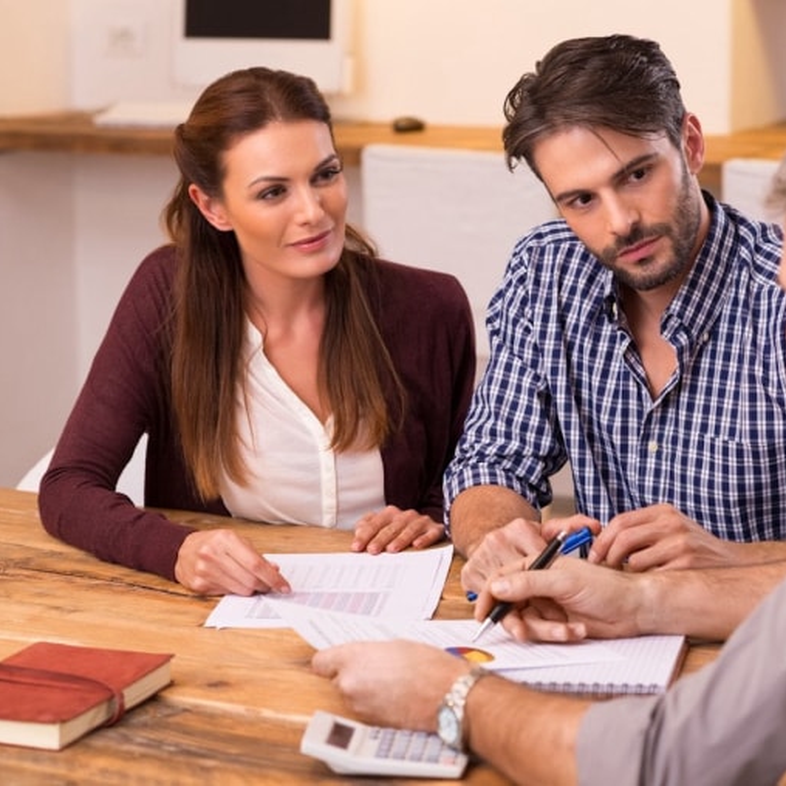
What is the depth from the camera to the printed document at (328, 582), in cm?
254.4
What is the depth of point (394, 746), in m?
2.16
